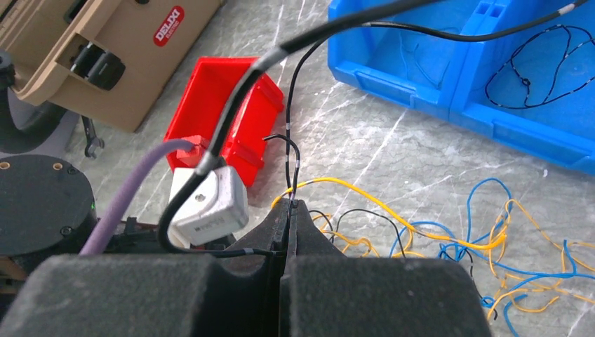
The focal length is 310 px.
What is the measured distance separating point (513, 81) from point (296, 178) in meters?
0.268

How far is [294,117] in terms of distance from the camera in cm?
43.6

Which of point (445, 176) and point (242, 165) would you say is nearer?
point (445, 176)

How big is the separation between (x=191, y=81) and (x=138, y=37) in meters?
0.155

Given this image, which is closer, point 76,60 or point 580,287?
point 580,287

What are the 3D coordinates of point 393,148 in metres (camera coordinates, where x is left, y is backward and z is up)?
(-0.108, -0.362, 0.022)

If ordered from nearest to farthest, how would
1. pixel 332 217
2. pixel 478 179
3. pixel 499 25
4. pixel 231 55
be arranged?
pixel 499 25 < pixel 478 179 < pixel 332 217 < pixel 231 55

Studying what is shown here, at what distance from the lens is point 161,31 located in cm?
51.8

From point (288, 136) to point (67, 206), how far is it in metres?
0.292

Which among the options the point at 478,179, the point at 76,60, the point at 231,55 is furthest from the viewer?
the point at 231,55

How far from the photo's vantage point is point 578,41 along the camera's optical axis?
315 millimetres

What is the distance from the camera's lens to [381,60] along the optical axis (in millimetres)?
407

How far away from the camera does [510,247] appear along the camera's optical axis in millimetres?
285

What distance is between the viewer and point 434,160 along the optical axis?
0.339 m

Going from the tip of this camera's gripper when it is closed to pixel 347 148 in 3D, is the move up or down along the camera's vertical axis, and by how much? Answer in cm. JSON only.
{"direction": "up", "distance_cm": 4.2}

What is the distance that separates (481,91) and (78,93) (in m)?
0.543

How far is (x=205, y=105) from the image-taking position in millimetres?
453

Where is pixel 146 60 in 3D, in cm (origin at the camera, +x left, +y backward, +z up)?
(26.8, -52.0, 18.3)

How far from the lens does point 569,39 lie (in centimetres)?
31.5

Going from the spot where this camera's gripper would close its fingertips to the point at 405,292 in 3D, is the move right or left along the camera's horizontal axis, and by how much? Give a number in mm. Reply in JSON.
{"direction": "right", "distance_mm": 16}

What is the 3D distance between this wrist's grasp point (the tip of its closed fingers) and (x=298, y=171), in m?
0.246

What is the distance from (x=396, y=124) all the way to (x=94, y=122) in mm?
622

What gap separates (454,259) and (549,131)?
14.2cm

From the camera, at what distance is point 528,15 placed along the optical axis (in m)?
0.319

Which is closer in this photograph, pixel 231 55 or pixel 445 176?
pixel 445 176

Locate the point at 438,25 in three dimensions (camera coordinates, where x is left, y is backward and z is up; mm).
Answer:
(-175, -390, 182)

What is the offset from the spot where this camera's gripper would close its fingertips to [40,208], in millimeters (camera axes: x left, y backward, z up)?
(128, -4, -2)
